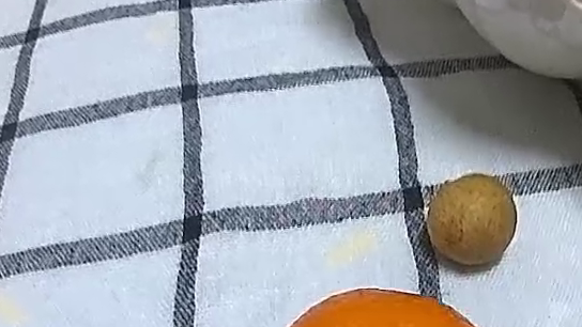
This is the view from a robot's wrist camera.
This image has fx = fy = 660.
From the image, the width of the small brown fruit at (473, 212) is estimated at 22 millimetres.
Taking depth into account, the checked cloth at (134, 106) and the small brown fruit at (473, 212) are 113 millimetres apart.
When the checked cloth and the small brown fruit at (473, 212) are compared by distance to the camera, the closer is the small brown fruit.
